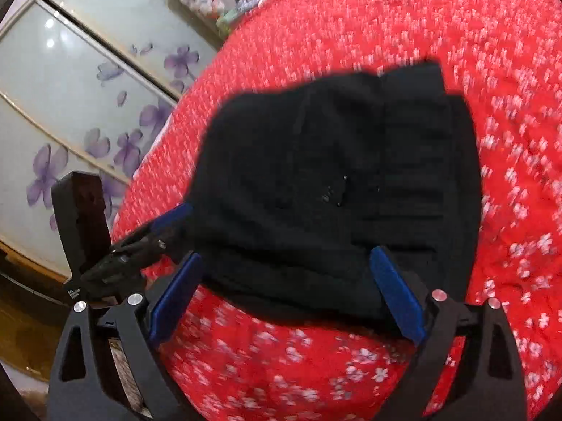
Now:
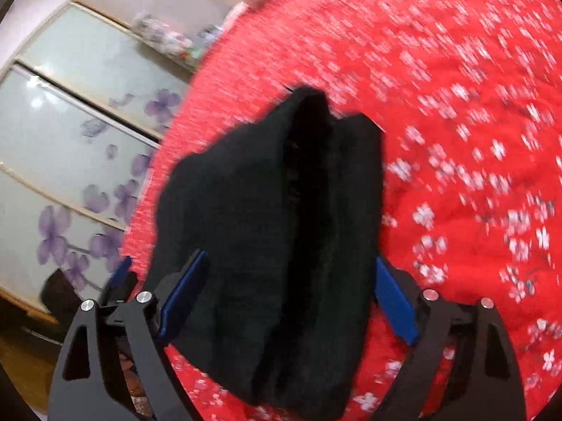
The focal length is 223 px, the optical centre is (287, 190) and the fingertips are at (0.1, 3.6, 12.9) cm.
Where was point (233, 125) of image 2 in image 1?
[291, 79]
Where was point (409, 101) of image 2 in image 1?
[484, 97]
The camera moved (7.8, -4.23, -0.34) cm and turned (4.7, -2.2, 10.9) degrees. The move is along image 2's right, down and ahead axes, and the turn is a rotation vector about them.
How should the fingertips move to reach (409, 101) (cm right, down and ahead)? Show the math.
Match in image 1: (484, 97)
Lens distortion: too large to triangulate
Estimated depth ~ 13.0 cm
Right of the camera ~ 8.6 cm
Down from the camera ~ -6.3 cm
From the fingertips = (right, down, depth) - fingertips = (8.6, -6.3, 13.0) - (0.1, 3.6, 12.9) = (8.5, -9.9, 0.1) cm
Is that point where the fingertips would close? no
